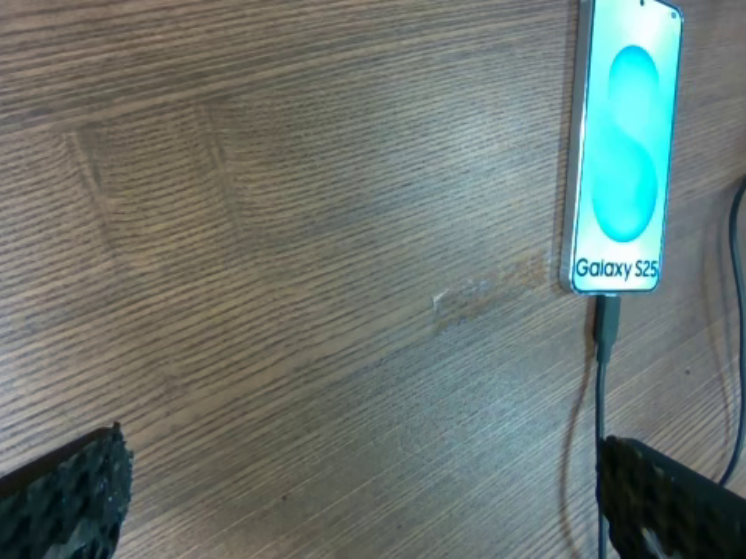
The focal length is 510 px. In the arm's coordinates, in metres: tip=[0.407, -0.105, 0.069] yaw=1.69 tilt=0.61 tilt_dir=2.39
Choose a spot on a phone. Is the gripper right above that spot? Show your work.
Phone: at (630, 31)
Where the gripper would land: (252, 365)
Offset right in the picture: about 0.175 m
Offset up in the picture: about 0.141 m
Picture right, in the arm's axes = (cos(yaw), sin(yaw)) = (cos(1.69), sin(1.69)) = (-0.119, 0.993)
Picture up, in the arm's axes = (-sin(yaw), cos(yaw)) = (-0.993, -0.119)
Move = offset right * picture right + offset up * picture up = 0.175 * (-0.119, 0.993) + 0.141 * (-0.993, -0.119) = (-0.161, 0.157) m
Goal = tip + move = (0.407, -0.105) + (-0.161, 0.157) = (0.246, 0.052) m
Length of the move = sqrt((-0.161)^2 + 0.157^2) = 0.225 m
Lined up (within 0.02 m)? 0.225 >= 0.02, so no
